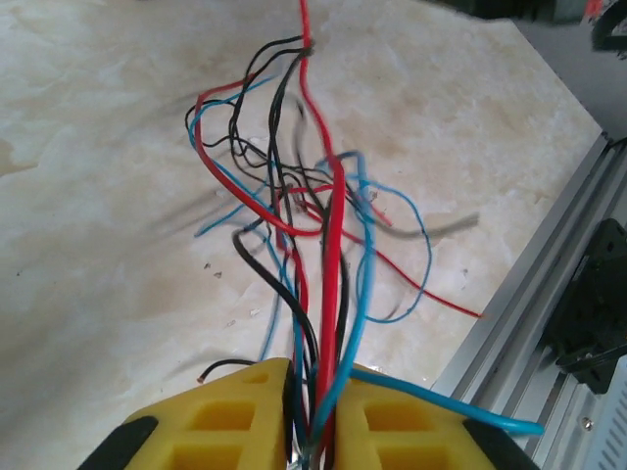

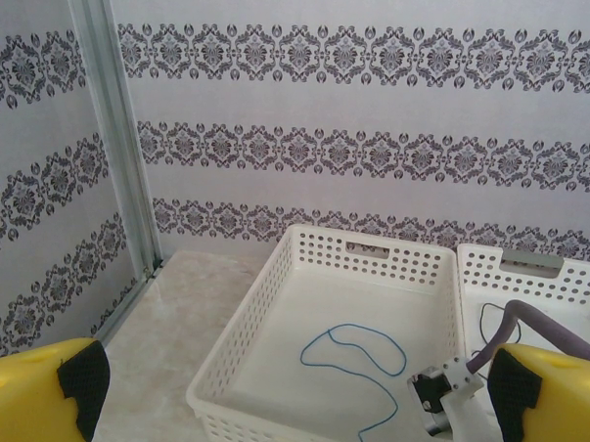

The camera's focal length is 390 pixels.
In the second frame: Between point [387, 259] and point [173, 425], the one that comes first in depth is point [173, 425].
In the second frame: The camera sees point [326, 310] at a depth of 56.6 cm.
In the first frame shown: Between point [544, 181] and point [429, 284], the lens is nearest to point [429, 284].
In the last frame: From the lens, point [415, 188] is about 57.6 cm away.
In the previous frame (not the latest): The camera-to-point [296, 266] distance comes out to 25.7 cm.
